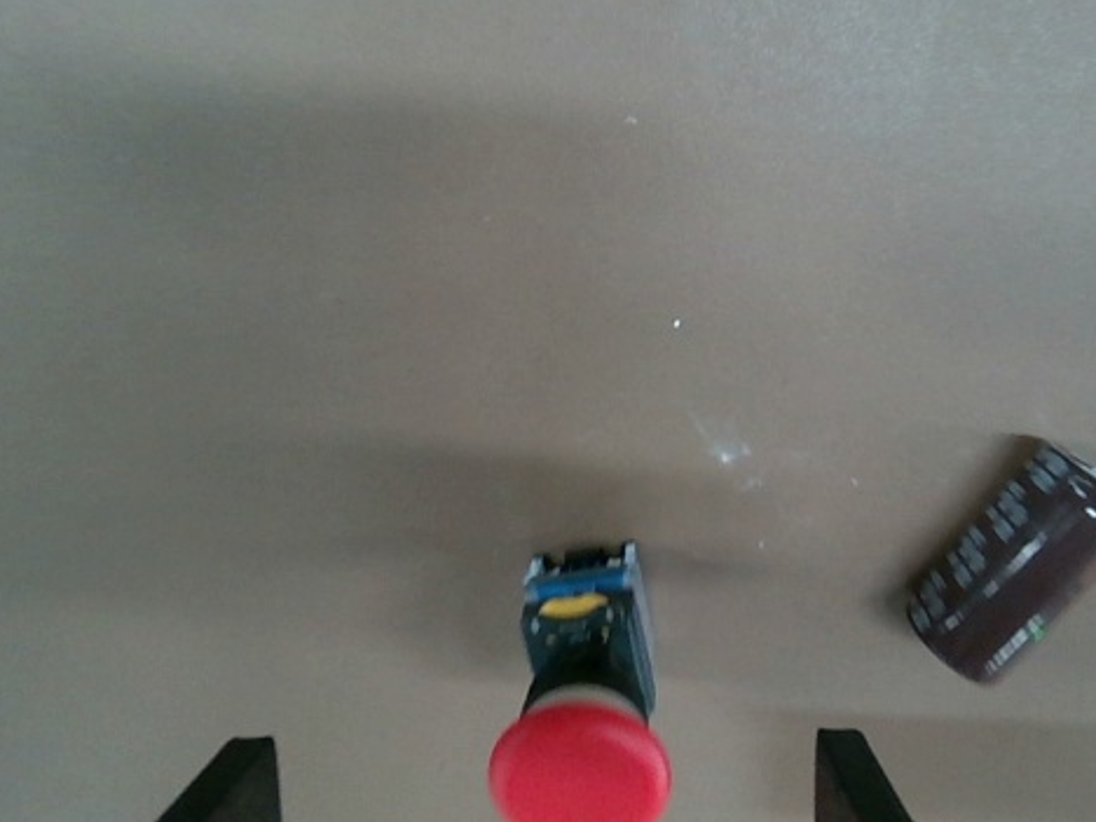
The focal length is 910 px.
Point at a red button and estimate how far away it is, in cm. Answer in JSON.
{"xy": [579, 773], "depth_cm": 18.9}
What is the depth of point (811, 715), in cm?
27.3
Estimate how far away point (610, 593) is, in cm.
22.7
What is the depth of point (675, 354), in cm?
23.4
